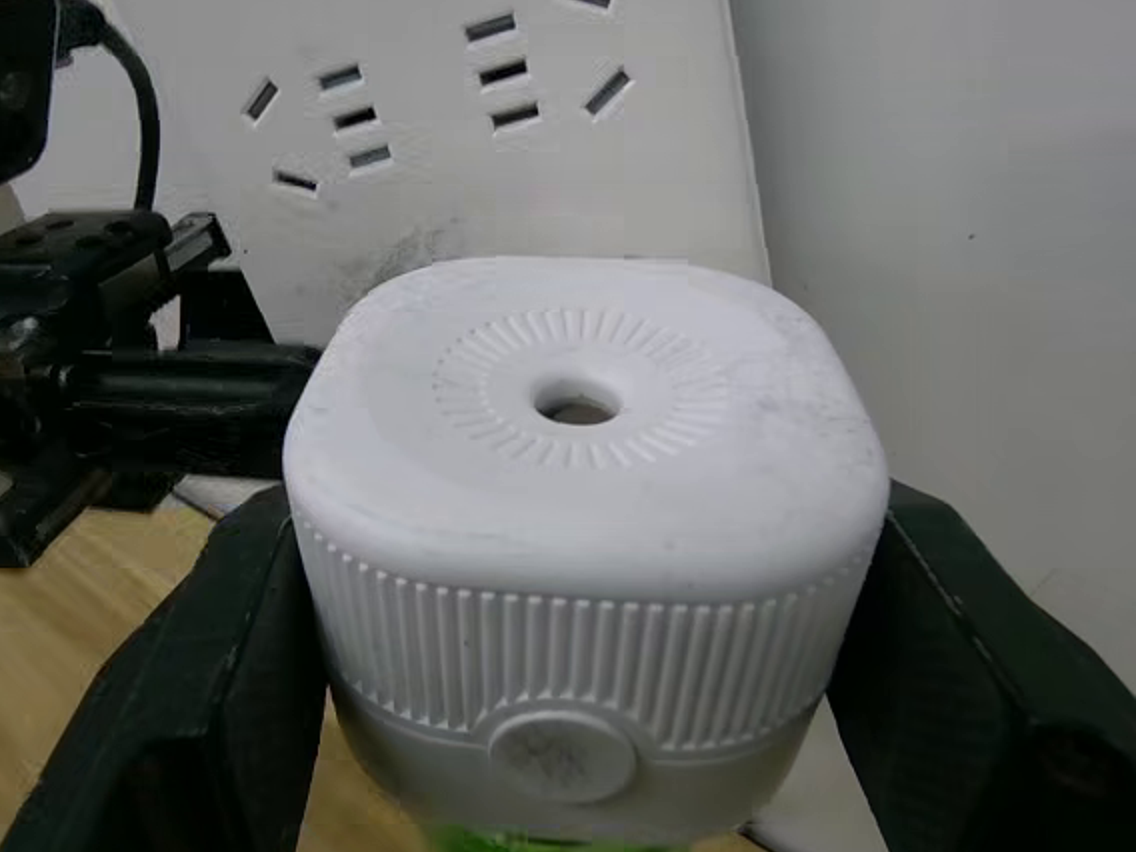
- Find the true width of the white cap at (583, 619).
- Roughly 0.050 metres.
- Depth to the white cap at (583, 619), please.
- Roughly 0.062 metres.
